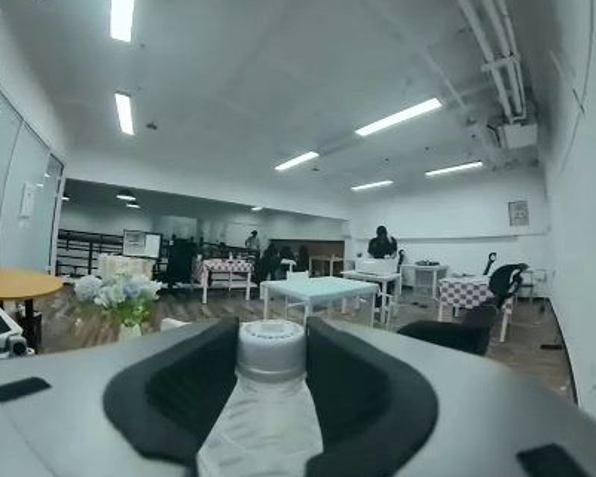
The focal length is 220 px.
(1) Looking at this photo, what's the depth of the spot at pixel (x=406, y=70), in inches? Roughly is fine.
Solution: 102 inches, roughly.
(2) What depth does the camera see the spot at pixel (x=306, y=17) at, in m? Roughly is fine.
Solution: Close to 1.84 metres.
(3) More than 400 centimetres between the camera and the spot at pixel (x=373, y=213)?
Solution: Yep.
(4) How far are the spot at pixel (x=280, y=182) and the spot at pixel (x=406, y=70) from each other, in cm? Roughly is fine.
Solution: I'd say 408 centimetres.
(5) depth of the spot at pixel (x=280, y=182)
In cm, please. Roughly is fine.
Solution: Estimated at 597 centimetres.
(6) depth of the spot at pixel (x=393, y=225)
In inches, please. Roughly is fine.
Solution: Looks like 246 inches.
